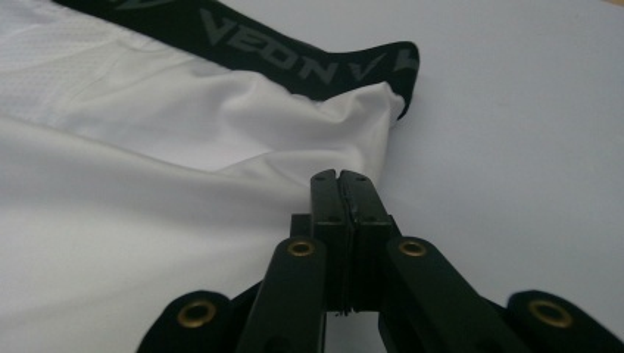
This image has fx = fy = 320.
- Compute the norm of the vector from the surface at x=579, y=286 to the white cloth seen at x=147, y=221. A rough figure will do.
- 153 millimetres
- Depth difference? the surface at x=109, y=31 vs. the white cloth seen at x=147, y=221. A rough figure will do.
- 46 millimetres
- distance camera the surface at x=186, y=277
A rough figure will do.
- 92 millimetres
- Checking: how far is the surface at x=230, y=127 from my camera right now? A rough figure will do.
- 121 millimetres
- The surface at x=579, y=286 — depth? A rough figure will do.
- 117 millimetres
